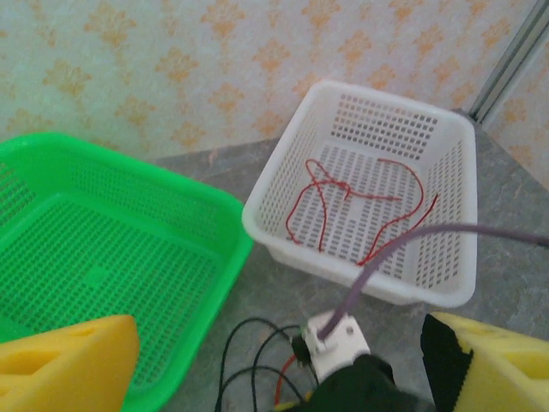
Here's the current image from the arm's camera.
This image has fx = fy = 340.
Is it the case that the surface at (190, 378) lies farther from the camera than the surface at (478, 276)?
No

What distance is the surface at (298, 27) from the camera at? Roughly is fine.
489mm

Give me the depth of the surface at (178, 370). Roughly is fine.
292mm

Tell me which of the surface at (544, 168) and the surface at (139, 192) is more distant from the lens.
The surface at (544, 168)

